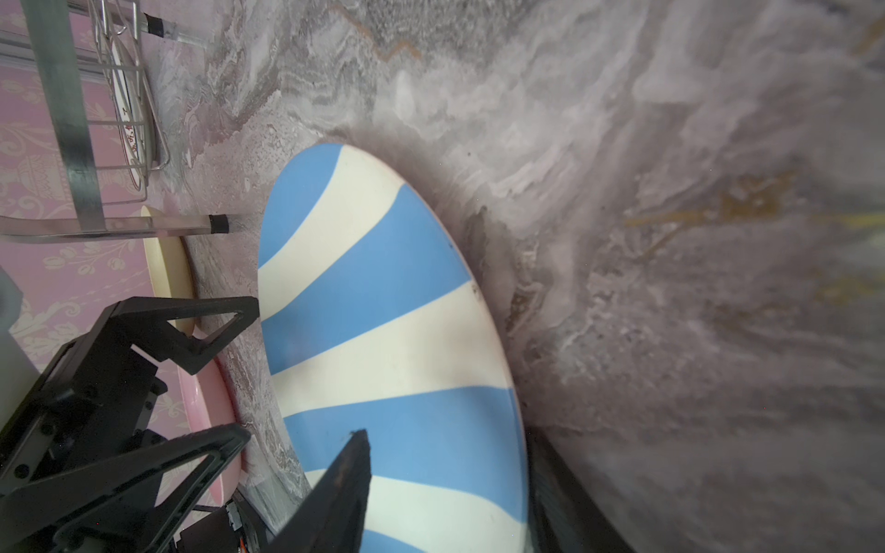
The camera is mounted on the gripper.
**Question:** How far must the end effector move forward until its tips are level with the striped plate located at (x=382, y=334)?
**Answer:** Close to 4.3 cm.

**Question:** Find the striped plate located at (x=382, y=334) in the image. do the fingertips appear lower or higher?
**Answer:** The fingertips are lower in the image.

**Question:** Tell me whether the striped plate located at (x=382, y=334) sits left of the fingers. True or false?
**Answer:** True

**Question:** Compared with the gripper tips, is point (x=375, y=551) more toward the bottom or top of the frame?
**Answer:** Point (x=375, y=551) is closer to the bottom edge than the gripper tips.

